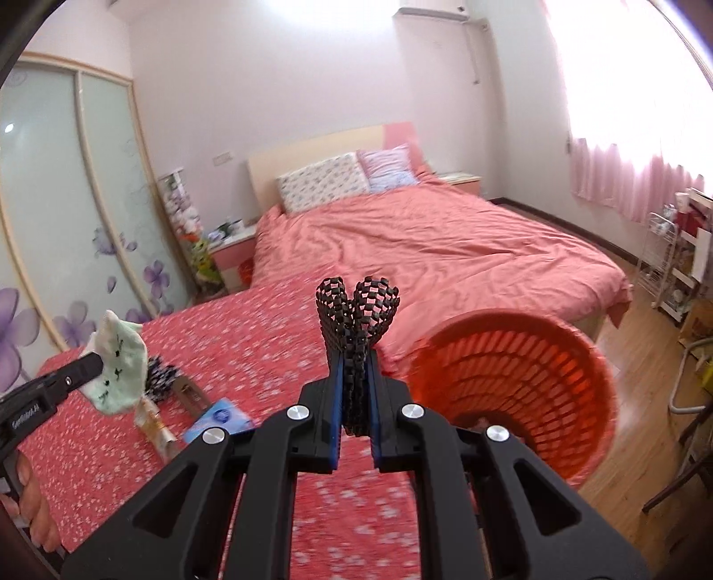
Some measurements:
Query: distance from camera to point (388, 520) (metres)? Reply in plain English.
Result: I'd say 0.16 meters.
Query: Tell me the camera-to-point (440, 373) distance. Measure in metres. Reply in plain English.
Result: Around 0.38 meters.
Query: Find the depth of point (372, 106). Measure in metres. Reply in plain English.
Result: Close to 2.04 meters.
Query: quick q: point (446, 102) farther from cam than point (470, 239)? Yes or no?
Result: yes
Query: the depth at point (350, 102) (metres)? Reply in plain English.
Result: Roughly 1.98 meters.
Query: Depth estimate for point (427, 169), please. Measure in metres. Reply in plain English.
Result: I'd say 2.26 meters.
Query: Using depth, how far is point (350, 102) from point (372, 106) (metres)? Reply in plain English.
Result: About 0.21 meters, straight-line.
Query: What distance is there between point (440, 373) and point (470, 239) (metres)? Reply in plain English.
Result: I'd say 0.91 meters.
